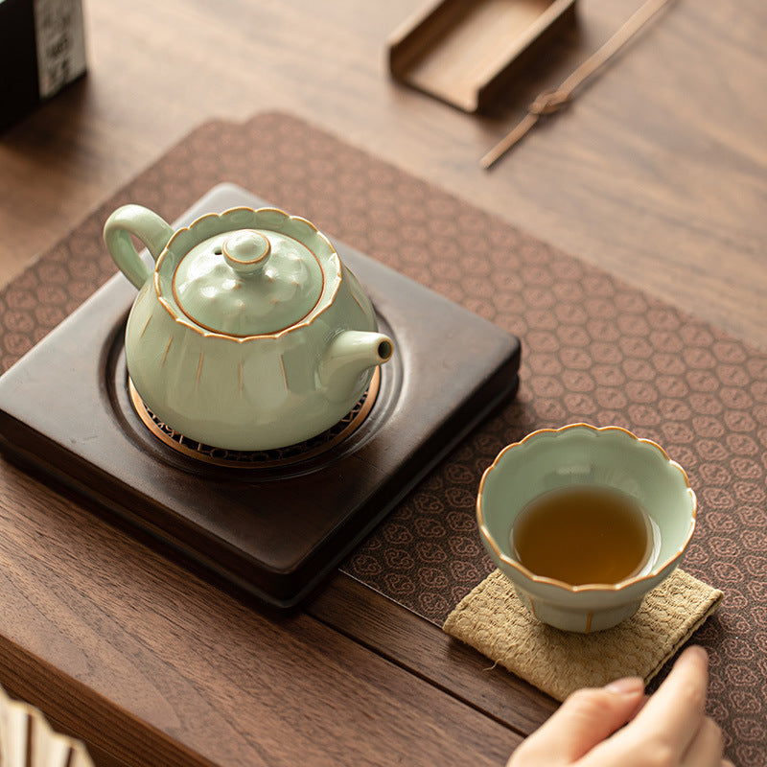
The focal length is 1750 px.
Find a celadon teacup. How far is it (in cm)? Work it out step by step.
Pixel: (599, 472)
Edge pixels: (476, 514), (695, 518)
Size in pixels = sqrt((695 - 476)^2 + (518 - 514)^2) = 219 px
Real size ≈ 8.7 cm
Depth = focal length * real size / size in pixels = 1750 * 8.7 / 219 = 69.5 cm
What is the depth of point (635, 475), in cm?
70.6
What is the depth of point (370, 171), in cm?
91.7
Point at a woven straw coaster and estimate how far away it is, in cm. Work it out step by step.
Pixel: (581, 650)
Edge pixels: (451, 635), (711, 614)
Size in pixels = sqrt((711 - 451)^2 + (635 - 614)^2) = 261 px
Real size ≈ 10.5 cm
Depth = focal length * real size / size in pixels = 1750 * 10.5 / 261 = 70.4 cm
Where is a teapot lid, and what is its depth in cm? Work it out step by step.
Pixel: (247, 283)
Edge pixels: (173, 287), (322, 279)
Size in pixels = sqrt((322 - 173)^2 + (287 - 279)^2) = 149 px
Real size ≈ 5.9 cm
Depth = focal length * real size / size in pixels = 1750 * 5.9 / 149 = 69.3 cm
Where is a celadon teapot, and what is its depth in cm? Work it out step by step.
Pixel: (244, 326)
Edge pixels: (104, 234), (357, 401)
Size in pixels = sqrt((357 - 104)^2 + (401 - 234)^2) = 303 px
Real size ≈ 12.1 cm
Depth = focal length * real size / size in pixels = 1750 * 12.1 / 303 = 69.9 cm
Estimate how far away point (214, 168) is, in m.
0.916
